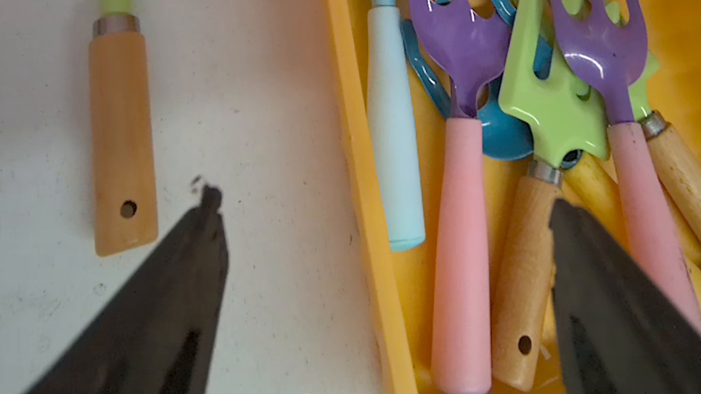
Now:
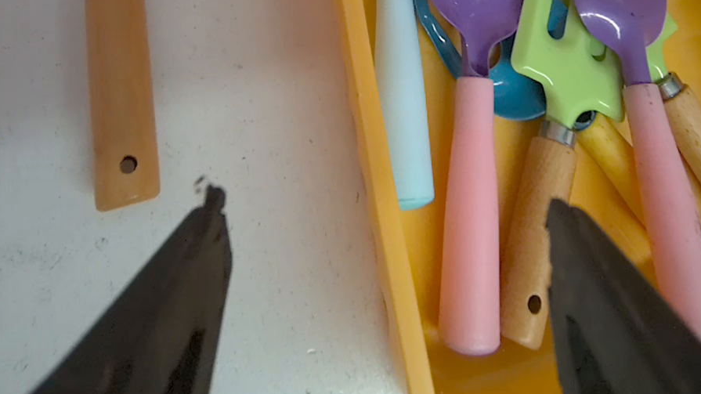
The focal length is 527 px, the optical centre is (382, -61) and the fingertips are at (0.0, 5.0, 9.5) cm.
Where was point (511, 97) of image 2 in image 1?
[499, 137]
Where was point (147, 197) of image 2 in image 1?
[146, 241]
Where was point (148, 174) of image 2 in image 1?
[147, 219]
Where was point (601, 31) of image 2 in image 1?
[585, 71]
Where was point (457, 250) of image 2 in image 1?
[448, 291]
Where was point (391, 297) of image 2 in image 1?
[383, 339]
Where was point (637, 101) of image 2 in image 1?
[621, 140]
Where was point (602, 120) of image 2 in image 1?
[588, 159]
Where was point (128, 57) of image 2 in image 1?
[130, 103]
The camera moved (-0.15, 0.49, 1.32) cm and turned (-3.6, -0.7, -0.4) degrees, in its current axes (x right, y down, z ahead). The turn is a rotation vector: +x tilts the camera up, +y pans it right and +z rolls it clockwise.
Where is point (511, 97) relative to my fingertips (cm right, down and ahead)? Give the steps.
Same point in image 1: (499, 137)
Lens distortion: small
Corrected for the turn = (499, 137) rotated by (3.6, 0.7, 0.4) degrees = (502, 101)
Shift in x = 502 - 511 = -9 px, too small to triangulate
Depth by eye ≈ 26.8 cm
Right of the camera ≈ 6.6 cm
Down from the camera ≈ 7.5 cm
From the fingertips = (right, down, depth) - fingertips = (6.6, 7.5, 26.8) - (0.0, 5.0, 9.5) = (6.6, 2.5, 17.3) cm
Between the fingers? no
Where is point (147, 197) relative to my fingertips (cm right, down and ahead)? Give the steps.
Same point in image 1: (146, 241)
Lens distortion: small, but non-square pixels can throw off triangulation
Depth by eye ≈ 19.5 cm
Right of the camera ≈ -8.7 cm
Down from the camera ≈ 8.9 cm
From the fingertips = (right, down, depth) - fingertips = (-8.7, 8.9, 19.5) - (0.0, 5.0, 9.5) = (-8.7, 3.9, 10.0) cm
Between the fingers? no
